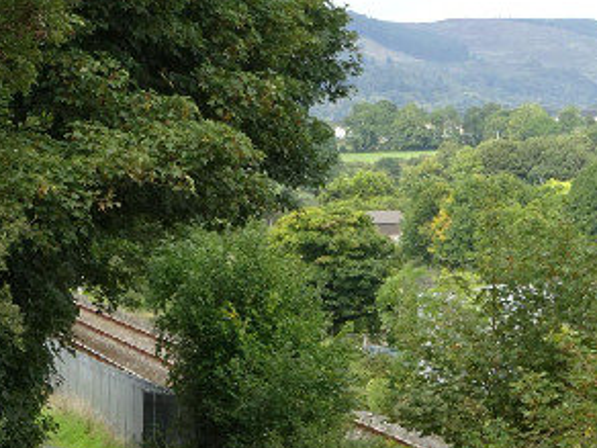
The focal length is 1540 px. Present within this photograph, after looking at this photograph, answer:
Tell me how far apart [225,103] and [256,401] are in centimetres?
956

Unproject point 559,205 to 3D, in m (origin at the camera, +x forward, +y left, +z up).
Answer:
(22.00, -3.74, 0.27)

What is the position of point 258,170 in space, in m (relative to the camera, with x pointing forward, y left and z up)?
(22.47, 0.57, 0.77)

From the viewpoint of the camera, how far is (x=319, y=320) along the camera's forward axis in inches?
1293

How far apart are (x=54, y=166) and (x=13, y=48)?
1100cm

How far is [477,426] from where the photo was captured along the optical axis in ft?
65.4

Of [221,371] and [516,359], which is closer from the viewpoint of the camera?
[516,359]

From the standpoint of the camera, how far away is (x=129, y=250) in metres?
28.8

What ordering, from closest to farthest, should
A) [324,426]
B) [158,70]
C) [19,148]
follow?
[19,148] < [158,70] < [324,426]

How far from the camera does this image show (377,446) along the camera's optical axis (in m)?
24.0

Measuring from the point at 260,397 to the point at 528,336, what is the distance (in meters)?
10.8

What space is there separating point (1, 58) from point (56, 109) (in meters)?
12.5

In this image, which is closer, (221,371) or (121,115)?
(121,115)

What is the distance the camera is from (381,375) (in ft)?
72.9

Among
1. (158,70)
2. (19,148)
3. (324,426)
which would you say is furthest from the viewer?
(324,426)

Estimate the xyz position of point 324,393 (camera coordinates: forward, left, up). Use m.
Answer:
(30.30, -0.50, -3.33)

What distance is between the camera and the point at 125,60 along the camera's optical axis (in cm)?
2193

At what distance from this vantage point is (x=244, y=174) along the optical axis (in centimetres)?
2137

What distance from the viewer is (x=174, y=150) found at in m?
20.1

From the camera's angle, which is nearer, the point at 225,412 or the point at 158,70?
the point at 158,70

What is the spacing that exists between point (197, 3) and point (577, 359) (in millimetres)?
7736

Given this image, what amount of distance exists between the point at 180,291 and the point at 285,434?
223 inches

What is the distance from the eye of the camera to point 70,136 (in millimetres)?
20080
